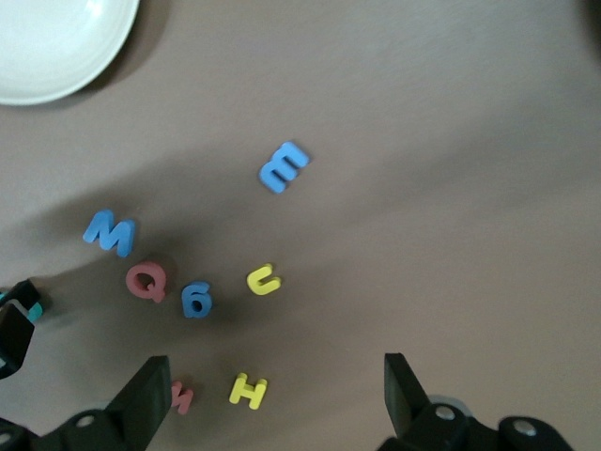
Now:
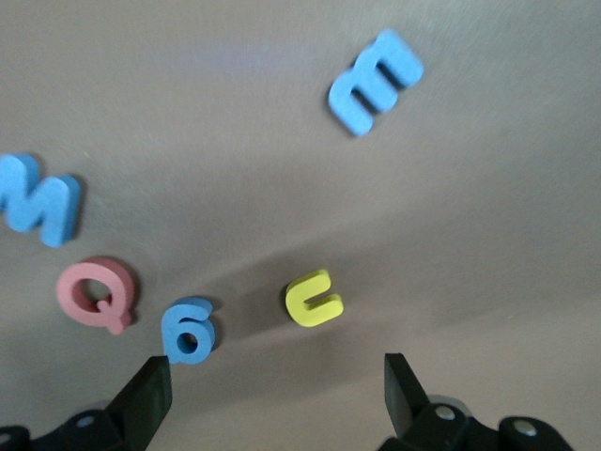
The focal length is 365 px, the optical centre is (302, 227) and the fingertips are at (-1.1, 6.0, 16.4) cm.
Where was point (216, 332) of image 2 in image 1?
[211, 299]
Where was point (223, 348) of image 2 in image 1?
[216, 308]
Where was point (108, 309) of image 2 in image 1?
[153, 289]
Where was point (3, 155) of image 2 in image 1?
[97, 211]
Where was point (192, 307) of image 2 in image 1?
[197, 286]
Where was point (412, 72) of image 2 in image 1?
[303, 161]
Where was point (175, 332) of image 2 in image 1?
[189, 300]
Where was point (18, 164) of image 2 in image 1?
[105, 216]
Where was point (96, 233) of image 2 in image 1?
[144, 248]
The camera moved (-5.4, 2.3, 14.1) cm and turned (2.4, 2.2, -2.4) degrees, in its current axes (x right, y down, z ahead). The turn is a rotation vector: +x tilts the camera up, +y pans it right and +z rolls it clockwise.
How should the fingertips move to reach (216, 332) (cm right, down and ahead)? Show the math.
Same point in image 1: (211, 299)
Lens distortion: small
With the camera's turn undone = (211, 299) rotated by (-2.4, -2.2, 2.4) degrees = (192, 312)
Shift in x = 192 − 216 = -24 px
Pixels from centre = 192 − 302 = -110 px
Depth = (focal length × move right − pixels from centre × move ahead) ÷ shift = (365 × (-5.4) − (-110) × 14.1) ÷ (-24) = (-1971 − (-1551)) ÷ (-24) = -420 ÷ (-24) = 17.5 cm
Right of the camera = (x − centre x) × depth ÷ focal length = (216 − 302) × 17.5 ÷ 365 = -4.1 cm
Down from the camera = (y − centre y) × depth ÷ focal length = (332 − 227) × 17.5 ÷ 365 = 5.0 cm
From the fingertips = (right, down, depth) − fingertips = (-4.1, 5.0, 17.5) − (-1.1, 6.0, 16.4) = (-3.0, -1.0, 1.1) cm
Between the fingers? maybe
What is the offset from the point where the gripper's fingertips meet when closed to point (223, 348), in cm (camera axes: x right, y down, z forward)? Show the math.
Same point in image 1: (216, 308)
Lens distortion: small
With the camera's turn undone = (216, 308) rotated by (-2.4, -2.2, 2.4) degrees = (196, 321)
Shift in x = 196 − 223 = -27 px
Pixels from centre = 196 − 302 = -106 px
Depth = (focal length × move right − pixels from centre × move ahead) ÷ shift = (365 × (-5.4) − (-106) × 14.1) ÷ (-27) = (-1971 − (-1494.6)) ÷ (-27) = -476.4 ÷ (-27) = 17.6 cm
Right of the camera = (x − centre x) × depth ÷ focal length = (223 − 302) × 17.6 ÷ 365 = -3.8 cm
Down from the camera = (y − centre y) × depth ÷ focal length = (348 − 227) × 17.6 ÷ 365 = 5.8 cm
From the fingertips = (right, down, depth) − fingertips = (-3.8, 5.8, 17.6) − (-1.1, 6.0, 16.4) = (-2.7, -0.2, 1.2) cm
Between the fingers? maybe
